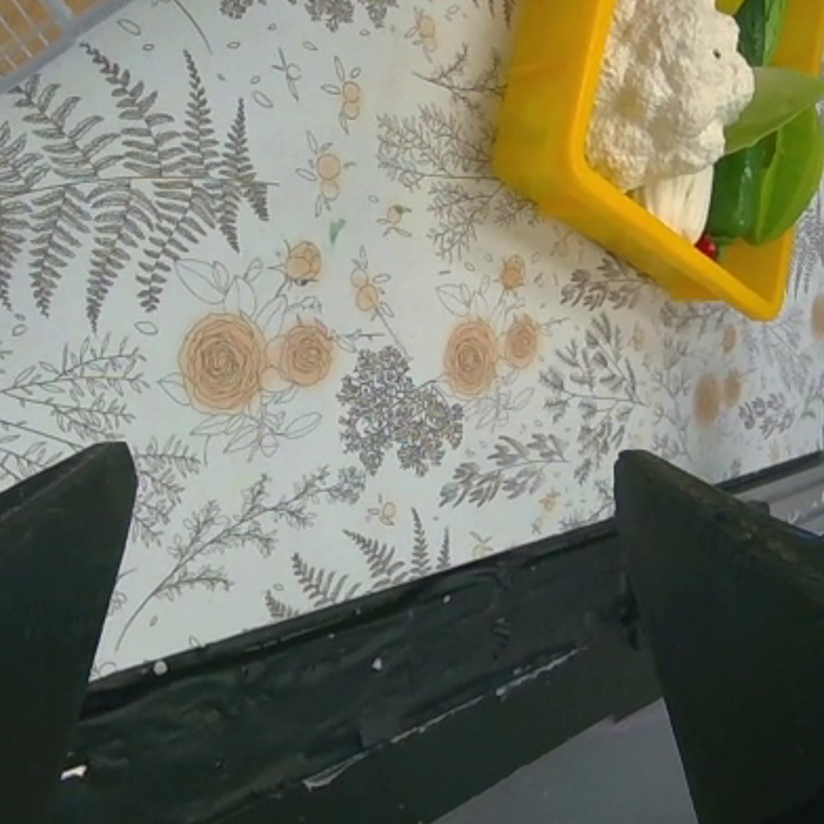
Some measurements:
For the fingers to line up with the yellow bin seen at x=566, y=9, the hand should shift 3.6 inches to the right.
Counting only the direction the gripper points, the yellow bin is ahead of the jaw tips by 12.2 inches.
